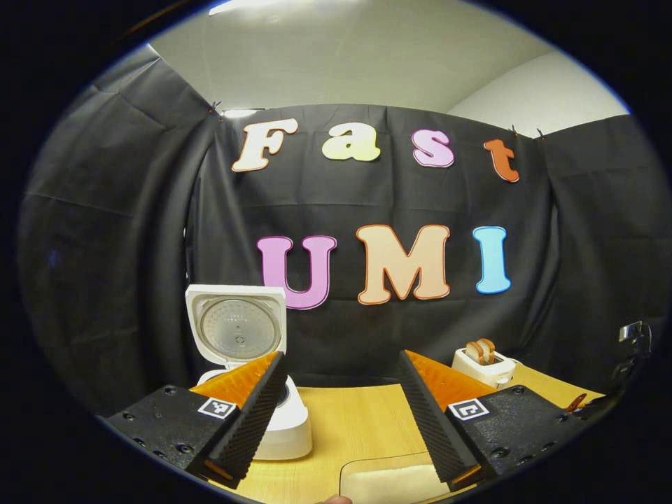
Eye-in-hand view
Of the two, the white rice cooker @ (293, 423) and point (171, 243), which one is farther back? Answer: point (171, 243)
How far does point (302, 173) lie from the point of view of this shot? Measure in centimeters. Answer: 80.5 centimeters
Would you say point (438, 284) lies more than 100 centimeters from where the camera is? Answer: no
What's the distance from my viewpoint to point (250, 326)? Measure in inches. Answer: 18.3 inches
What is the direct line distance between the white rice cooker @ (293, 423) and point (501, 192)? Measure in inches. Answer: 41.4 inches
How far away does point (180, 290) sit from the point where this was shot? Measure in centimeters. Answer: 66.2 centimeters
